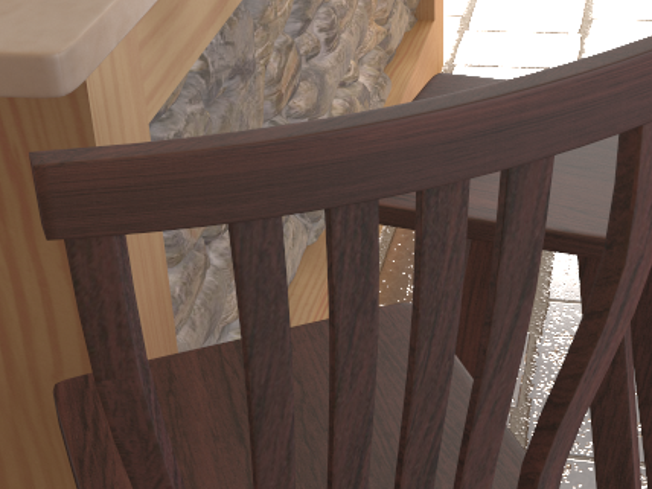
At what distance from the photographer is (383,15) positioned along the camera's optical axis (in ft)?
11.1

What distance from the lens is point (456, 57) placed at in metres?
4.14

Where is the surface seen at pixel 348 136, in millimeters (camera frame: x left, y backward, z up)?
(-12, -750, 60)

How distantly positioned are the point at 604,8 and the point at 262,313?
380 cm

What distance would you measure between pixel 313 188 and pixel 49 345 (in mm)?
959

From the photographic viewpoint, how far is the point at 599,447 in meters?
1.76

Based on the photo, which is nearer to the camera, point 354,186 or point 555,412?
point 354,186

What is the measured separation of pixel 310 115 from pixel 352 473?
180 centimetres

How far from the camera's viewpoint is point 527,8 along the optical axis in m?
4.45

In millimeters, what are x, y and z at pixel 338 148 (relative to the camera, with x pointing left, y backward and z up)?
(-7, -751, 53)

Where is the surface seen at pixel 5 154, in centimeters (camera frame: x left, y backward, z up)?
(36, -151, 10)

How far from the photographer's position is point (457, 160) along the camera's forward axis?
2.56 feet

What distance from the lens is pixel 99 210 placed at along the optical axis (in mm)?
746

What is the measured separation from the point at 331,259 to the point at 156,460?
0.62 ft

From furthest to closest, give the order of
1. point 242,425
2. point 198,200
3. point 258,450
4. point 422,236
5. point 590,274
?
point 590,274 > point 242,425 > point 258,450 > point 422,236 > point 198,200

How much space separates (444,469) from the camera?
3.95ft

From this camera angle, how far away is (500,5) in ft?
14.7

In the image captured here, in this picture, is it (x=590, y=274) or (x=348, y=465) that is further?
(x=590, y=274)

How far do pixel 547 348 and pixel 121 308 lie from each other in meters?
2.12

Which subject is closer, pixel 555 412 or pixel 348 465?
pixel 348 465

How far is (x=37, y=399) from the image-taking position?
5.57 ft

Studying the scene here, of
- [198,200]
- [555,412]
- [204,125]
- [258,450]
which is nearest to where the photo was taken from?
[198,200]

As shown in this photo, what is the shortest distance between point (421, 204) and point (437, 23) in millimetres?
3191
